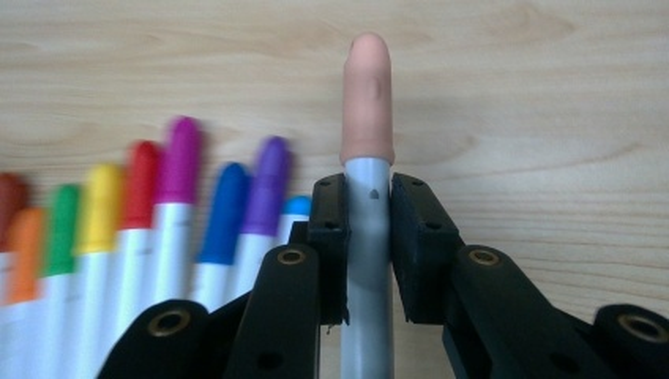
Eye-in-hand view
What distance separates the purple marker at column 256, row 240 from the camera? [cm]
14 cm
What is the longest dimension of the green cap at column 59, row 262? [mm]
44 mm
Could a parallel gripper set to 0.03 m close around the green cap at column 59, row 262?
Yes
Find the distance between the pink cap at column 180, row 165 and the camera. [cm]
16 cm
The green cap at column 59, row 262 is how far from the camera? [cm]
16 cm
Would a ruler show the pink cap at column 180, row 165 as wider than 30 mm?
No
